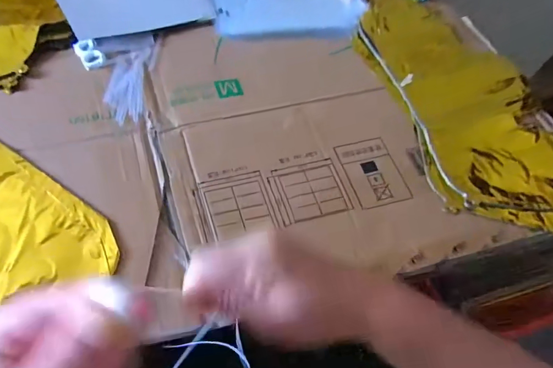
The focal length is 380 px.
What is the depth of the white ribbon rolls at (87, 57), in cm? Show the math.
Endpoints: (79, 40), (98, 68)
Physical size ~ 4.5 cm
Apparent size = sqrt((98 - 79)**2 + (68 - 40)**2) = 34 px
Depth = focal length * physical size / apparent size = 380 * 4.5 / 34 = 50.3 cm
